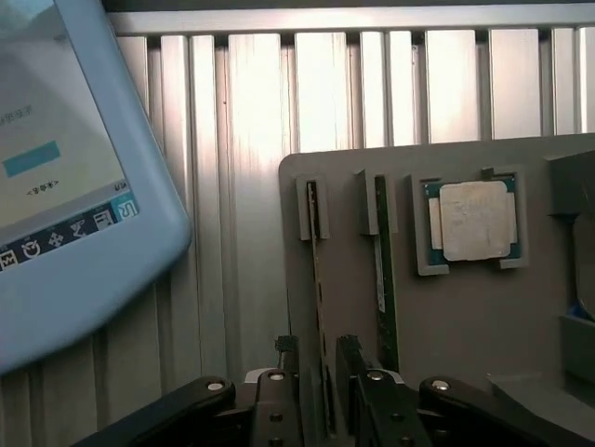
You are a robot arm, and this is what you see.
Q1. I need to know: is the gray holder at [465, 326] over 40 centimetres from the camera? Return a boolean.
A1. False

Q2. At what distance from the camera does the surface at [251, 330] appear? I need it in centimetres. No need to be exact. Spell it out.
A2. Twenty-two centimetres

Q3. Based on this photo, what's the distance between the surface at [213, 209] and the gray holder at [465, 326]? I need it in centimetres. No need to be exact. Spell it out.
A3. Seventeen centimetres

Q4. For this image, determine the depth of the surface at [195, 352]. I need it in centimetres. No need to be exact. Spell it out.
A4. Twenty-two centimetres

